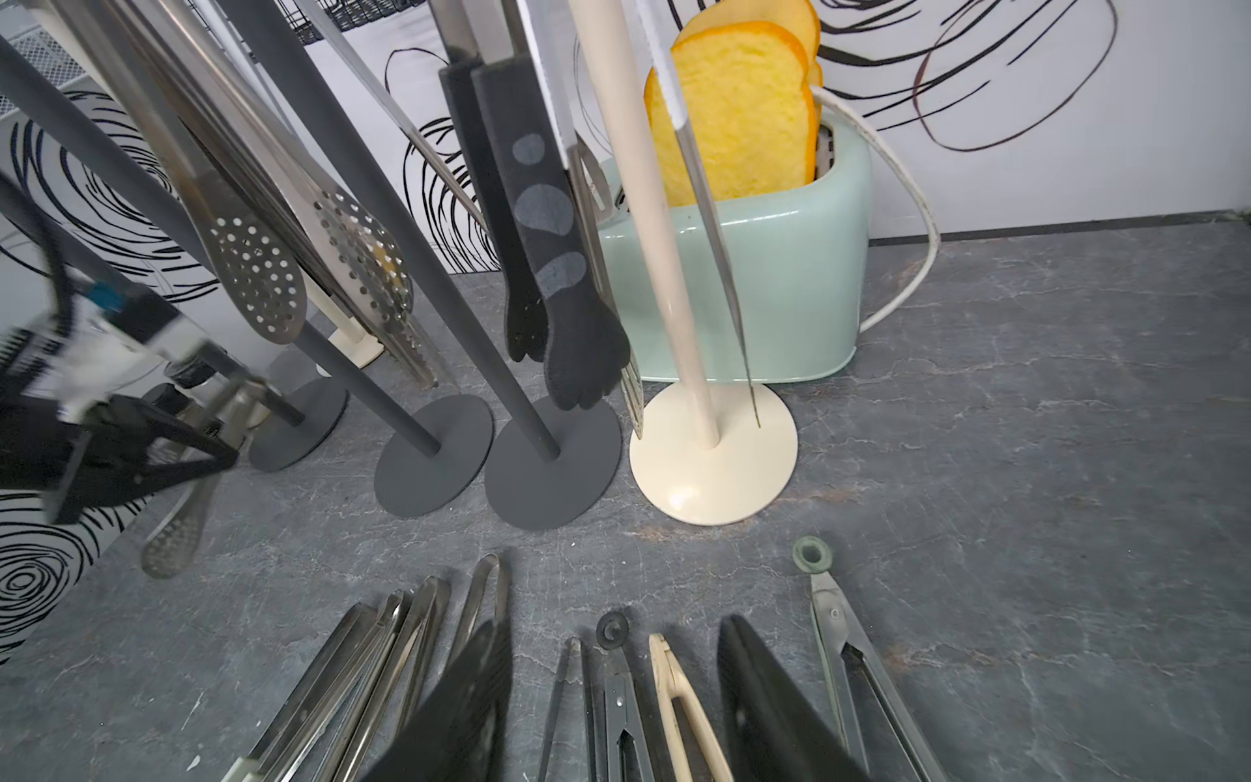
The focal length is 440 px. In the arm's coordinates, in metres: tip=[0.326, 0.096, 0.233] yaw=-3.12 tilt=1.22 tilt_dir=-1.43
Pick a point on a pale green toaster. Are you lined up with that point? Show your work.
Pale green toaster: at (779, 290)
Where the gripper would land if it went straight down: (729, 750)
Gap right in the image ≈ 0.086 m
Gap up in the image ≈ 0.227 m
Image right, in the arm's axes = (cos(yaw), sin(yaw)) = (cos(-3.12), sin(-3.12)) = (-1.000, -0.022)
Image up, in the arm's axes = (-sin(yaw), cos(yaw)) = (0.022, -1.000)
Move = gap right × image right + gap up × image up = 0.086 × (-1.000, -0.022) + 0.227 × (0.022, -1.000) = (-0.081, -0.229) m
Target = tip + move = (0.326, 0.096) + (-0.081, -0.229) = (0.245, -0.133) m
Length of the move = √((-0.081)² + (-0.229)²) = 0.243 m
Lined up (within 0.02 m)? 0.243 ≥ 0.02, so no
